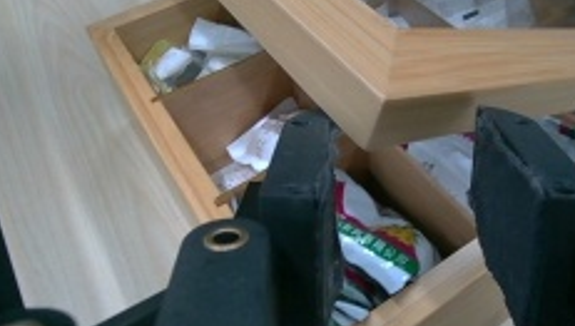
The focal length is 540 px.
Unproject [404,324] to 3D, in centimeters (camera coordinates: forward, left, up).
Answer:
(17.1, -3.7, -5.0)

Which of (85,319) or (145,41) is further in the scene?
(145,41)

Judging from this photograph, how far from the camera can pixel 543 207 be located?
66 mm

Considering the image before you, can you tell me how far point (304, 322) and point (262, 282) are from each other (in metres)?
0.018

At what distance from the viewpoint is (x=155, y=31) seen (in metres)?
0.307

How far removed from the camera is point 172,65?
0.303 metres

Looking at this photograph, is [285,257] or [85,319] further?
[85,319]

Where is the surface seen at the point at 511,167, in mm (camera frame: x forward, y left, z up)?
(75, -33, -1)

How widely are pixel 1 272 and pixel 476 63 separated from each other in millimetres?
339

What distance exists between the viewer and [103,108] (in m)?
0.366

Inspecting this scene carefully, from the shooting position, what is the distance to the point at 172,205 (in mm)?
308

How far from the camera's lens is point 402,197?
0.746 ft

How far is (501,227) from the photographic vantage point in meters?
0.081

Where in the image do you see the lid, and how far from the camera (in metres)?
[392, 73], 0.089 metres

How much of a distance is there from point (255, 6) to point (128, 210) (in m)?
0.222

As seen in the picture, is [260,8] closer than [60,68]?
Yes

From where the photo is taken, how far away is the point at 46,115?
1.208 ft

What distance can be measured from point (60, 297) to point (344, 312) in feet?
0.546
